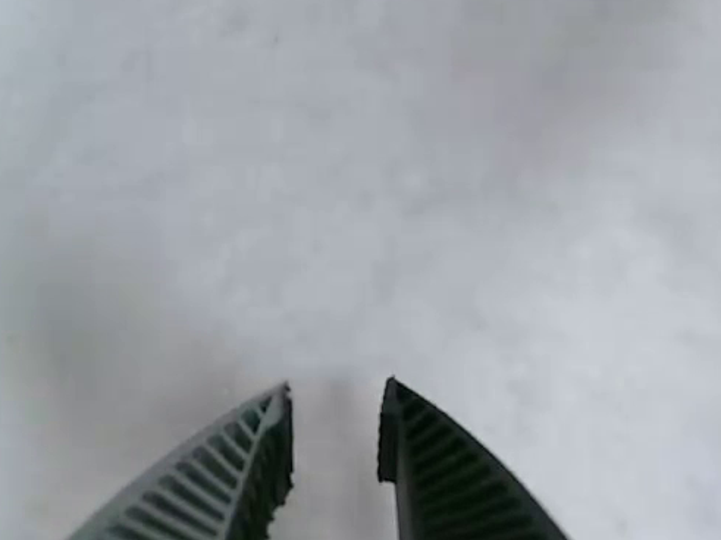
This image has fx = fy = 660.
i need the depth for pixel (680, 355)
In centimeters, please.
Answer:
14.4 cm
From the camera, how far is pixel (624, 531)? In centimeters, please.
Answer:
14.2 cm
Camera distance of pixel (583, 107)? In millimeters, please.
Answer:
154 mm
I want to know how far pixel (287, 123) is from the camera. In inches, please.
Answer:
6.8 in
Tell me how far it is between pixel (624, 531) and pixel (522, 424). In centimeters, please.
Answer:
3.0 cm
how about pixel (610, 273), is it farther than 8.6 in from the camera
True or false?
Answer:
false
